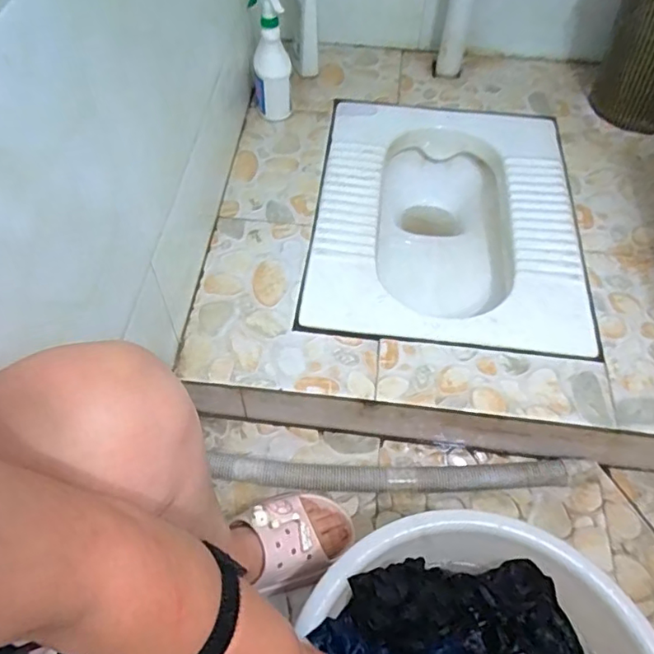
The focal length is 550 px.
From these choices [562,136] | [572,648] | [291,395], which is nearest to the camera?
[572,648]

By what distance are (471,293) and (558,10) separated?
63.5cm

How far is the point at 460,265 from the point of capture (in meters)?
0.956

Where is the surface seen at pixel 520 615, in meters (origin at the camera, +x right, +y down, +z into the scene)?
(0.198, 0.297, 0.574)

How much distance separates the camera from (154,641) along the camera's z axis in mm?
283

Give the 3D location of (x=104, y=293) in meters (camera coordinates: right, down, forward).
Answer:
(-0.196, -0.029, 0.482)

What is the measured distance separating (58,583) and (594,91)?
1.204 metres

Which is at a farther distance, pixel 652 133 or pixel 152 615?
pixel 652 133

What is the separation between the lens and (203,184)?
80.0cm

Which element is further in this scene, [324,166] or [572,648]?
[324,166]

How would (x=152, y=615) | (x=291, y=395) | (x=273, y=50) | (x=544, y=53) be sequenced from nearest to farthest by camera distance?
(x=152, y=615) → (x=291, y=395) → (x=273, y=50) → (x=544, y=53)

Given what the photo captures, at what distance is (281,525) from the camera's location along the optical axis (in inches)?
25.08

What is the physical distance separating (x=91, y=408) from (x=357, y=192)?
70.8 cm

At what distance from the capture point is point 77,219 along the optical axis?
42.2 cm

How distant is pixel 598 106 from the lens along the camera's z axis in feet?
3.474

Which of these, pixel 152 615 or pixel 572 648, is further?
pixel 572 648

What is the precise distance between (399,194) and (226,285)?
0.481 metres

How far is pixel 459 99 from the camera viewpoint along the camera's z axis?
109.0cm

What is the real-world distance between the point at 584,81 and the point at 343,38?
498 mm

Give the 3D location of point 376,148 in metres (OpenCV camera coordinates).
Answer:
(0.089, -0.321, 0.994)

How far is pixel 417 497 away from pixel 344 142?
0.626m

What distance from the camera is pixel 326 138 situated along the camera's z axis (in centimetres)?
100.2

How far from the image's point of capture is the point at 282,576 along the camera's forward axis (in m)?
0.632
